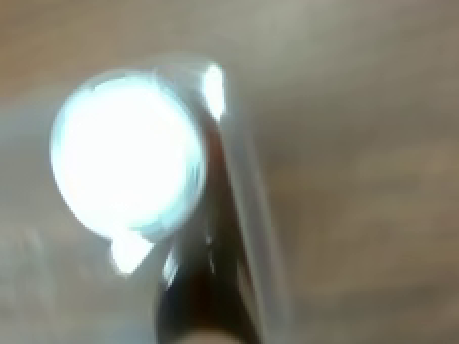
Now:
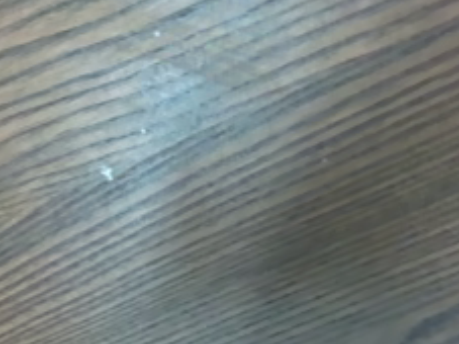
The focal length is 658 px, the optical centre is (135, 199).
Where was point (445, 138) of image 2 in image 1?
out of view
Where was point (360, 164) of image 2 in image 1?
out of view
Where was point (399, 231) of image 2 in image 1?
out of view
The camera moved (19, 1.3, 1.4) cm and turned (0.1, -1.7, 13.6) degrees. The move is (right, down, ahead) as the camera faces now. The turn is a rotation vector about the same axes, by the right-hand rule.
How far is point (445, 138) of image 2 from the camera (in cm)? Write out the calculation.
Match in image 1: out of view, so can't triangulate
Depth by eye: about 22.2 cm
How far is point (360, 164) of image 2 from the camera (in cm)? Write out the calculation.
Match in image 1: out of view, so can't triangulate
Depth by eye: about 22.8 cm
